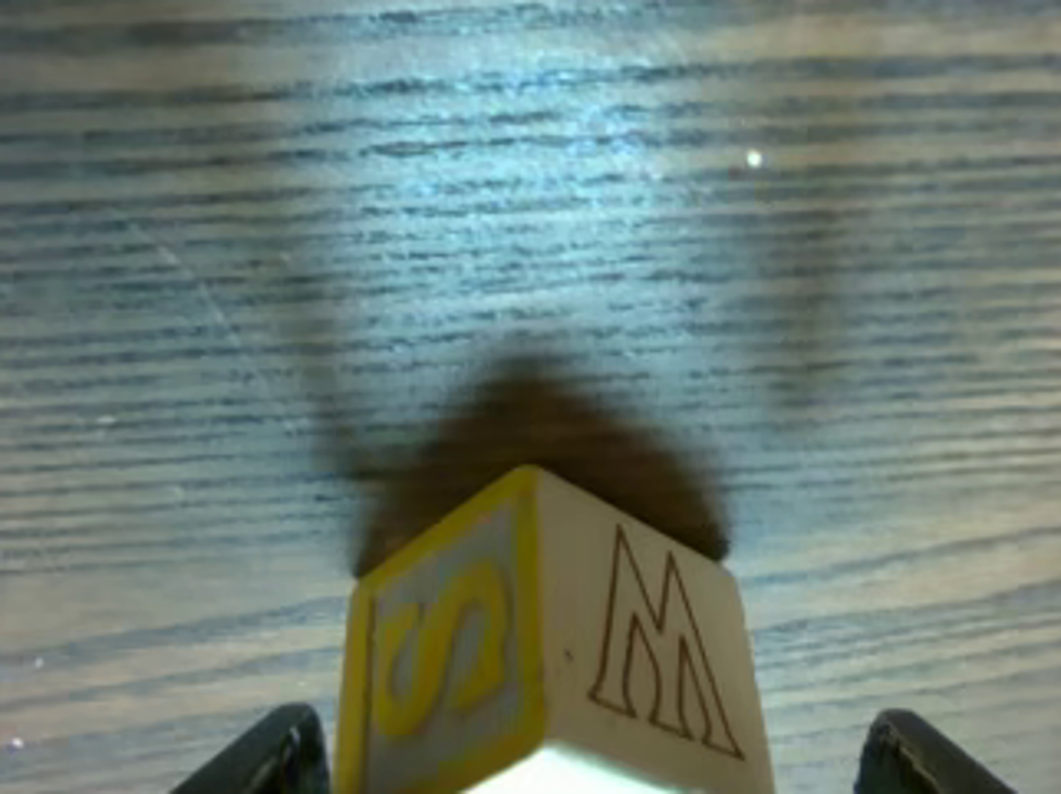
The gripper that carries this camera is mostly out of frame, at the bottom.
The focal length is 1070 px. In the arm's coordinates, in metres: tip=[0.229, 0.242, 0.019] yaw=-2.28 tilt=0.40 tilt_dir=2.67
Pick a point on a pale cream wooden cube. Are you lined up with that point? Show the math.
Pale cream wooden cube: at (548, 759)
Where the gripper would land: (584, 766)
Gap right in the image ≈ -0.003 m
Gap up in the image ≈ 0.010 m
Image right, in the arm's axes = (cos(yaw), sin(yaw)) = (cos(-2.28), sin(-2.28)) = (-0.651, -0.759)
Image up, in the arm's axes = (-sin(yaw), cos(yaw)) = (0.759, -0.651)
Move = gap right * image right + gap up * image up = -0.003 * (-0.651, -0.759) + 0.010 * (0.759, -0.651) = (0.010, -0.004) m
Goal = tip + move = (0.229, 0.242) + (0.010, -0.004) = (0.239, 0.238) m
Length of the move = sqrt(0.010^2 + (-0.004)^2) = 0.011 m
Lined up (within 0.02 m)? 0.011 < 0.02, so yes
